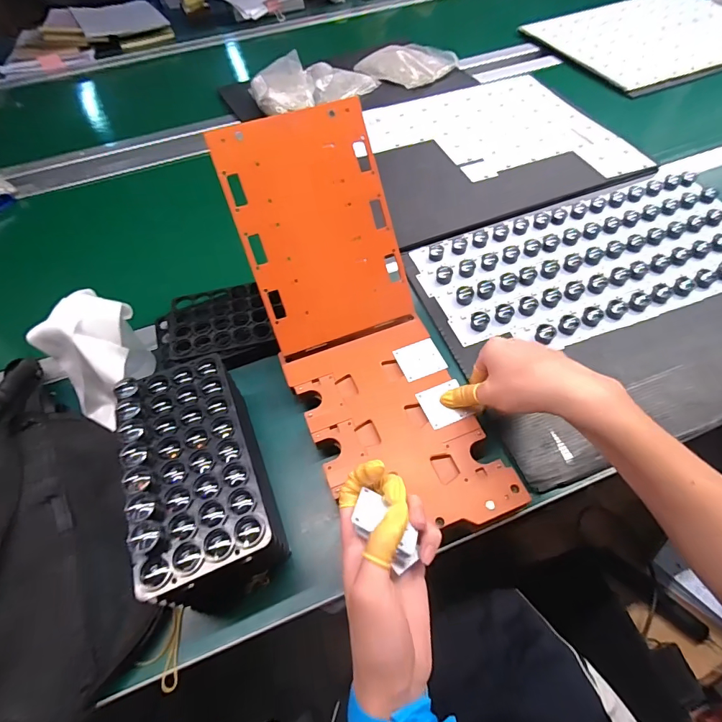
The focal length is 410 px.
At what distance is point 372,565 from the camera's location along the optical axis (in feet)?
0.84

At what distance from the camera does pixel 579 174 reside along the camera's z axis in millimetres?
663

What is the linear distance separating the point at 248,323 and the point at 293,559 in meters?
0.27

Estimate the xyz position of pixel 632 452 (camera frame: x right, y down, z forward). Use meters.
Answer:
(0.201, 0.068, 0.307)

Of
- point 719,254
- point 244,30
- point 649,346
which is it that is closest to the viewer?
point 649,346

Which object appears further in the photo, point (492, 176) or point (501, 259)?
point (492, 176)

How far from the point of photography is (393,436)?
41.1cm

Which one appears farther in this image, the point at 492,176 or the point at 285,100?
the point at 285,100

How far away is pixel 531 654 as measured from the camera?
43.9cm

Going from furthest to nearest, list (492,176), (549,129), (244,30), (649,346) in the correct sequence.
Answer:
(244,30), (549,129), (492,176), (649,346)

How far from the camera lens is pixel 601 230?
1.925 feet

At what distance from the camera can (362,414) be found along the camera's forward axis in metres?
0.43

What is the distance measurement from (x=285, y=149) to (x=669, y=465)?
43.2 centimetres

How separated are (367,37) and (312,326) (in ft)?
4.20

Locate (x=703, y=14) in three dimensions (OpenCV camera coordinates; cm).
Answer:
(80.3, -81.1, 96.9)

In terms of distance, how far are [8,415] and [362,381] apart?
38.5cm

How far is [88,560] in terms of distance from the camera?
15.33 inches

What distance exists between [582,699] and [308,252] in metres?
0.54

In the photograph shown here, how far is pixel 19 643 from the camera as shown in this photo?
33.8 cm

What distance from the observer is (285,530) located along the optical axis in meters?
0.40

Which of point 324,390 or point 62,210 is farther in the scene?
point 62,210

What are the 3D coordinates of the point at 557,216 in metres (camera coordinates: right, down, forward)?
(0.287, -0.211, 0.604)

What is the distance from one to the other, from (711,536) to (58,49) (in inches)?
60.90
